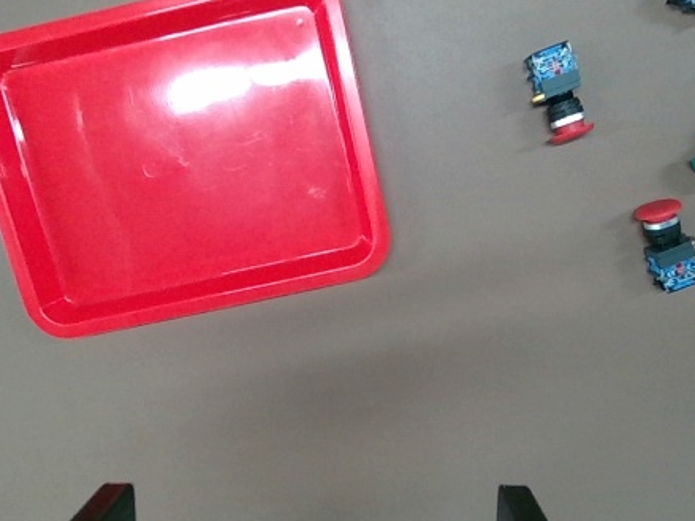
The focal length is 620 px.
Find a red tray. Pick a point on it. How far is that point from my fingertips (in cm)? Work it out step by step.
Where the fingertips would meet: at (317, 498), depth ≈ 16.4 cm
Red tray: at (170, 141), depth ≈ 54.7 cm
Forward = object depth − fingertip depth = 54.7 − 16.4 = 38.3 cm
Right of the fingertips ≈ -15.6 cm
Down from the fingertips ≈ -17.4 cm
Straight-line distance = √(forward² + right² + down²) = √(38.3² + (-15.6)² + (-17.4)²) = 44.9 cm
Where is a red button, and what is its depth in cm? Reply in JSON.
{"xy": [659, 211], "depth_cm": 54.0}
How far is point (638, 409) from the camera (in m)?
0.60
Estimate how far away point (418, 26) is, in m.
0.53
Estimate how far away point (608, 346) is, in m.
0.59
